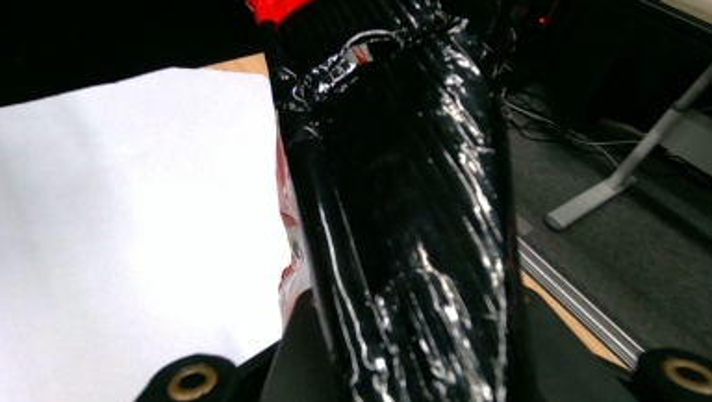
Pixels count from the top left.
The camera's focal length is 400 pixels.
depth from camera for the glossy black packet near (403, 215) 6.4 centimetres.
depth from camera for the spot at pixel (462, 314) 5.9 centimetres.
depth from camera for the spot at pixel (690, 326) 118.4 centimetres.
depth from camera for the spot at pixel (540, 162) 160.1 centimetres.
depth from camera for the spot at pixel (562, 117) 167.4 centimetres.
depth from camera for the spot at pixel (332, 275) 6.4 centimetres.
